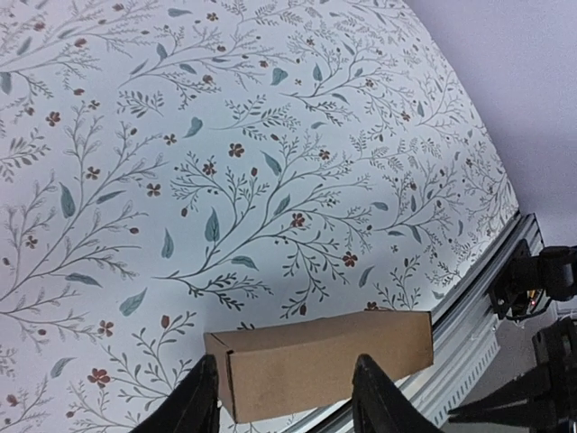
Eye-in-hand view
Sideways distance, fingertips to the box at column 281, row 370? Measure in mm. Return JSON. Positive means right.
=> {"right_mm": -3}
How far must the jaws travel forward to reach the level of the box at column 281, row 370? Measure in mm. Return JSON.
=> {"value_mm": 60}
